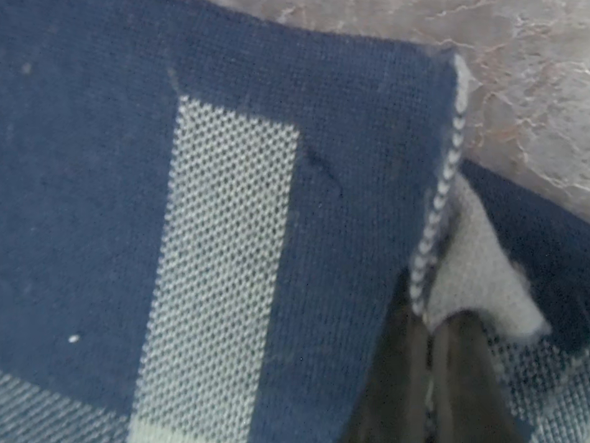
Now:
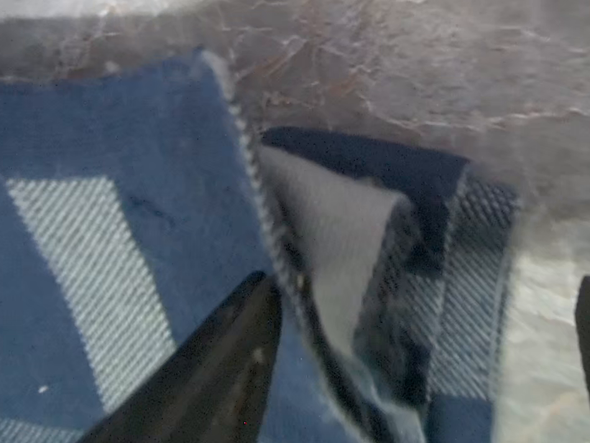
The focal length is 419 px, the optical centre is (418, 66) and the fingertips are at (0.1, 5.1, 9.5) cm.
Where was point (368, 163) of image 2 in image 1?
[528, 223]
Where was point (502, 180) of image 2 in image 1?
out of view
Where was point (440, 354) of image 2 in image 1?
[541, 440]
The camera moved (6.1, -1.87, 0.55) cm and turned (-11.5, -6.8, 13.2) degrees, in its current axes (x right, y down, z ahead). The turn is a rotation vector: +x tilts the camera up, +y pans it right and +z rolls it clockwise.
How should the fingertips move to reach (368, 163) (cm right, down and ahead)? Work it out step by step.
Same point in image 1: (528, 223)
Lens distortion: small
With the camera's turn undone = (528, 223) rotated by (11.5, 6.8, -13.2) degrees = (600, 104)
Shift in x = 600 - 368 = 232 px
Pixels from centre = 600 - 418 = 182 px
Depth = (focal length × move right - pixels from centre × move ahead) / shift = (419 × 6.1 - 182 × 0.55) / 232 = (2555.9 - 100.1) / 232 = 2455.8 / 232 = 10.6 cm
Right of the camera ≈ -1.3 cm
Down from the camera ≈ 2.3 cm
Offset = (right, down, depth) - fingertips = (-1.3, 2.3, 10.6) - (0.1, 5.1, 9.5) = (-1.4, -2.8, 1.1) cm
Between the fingers? no
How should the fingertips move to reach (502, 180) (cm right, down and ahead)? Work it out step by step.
Same point in image 1: out of view, so can't triangulate
Depth by eye ≈ 11.2 cm
Right of the camera ≈ 2.2 cm
Down from the camera ≈ 2.8 cm
Offset = (right, down, depth) - fingertips = (2.2, 2.8, 11.2) - (0.1, 5.1, 9.5) = (2.1, -2.3, 1.7) cm
Between the fingers? no
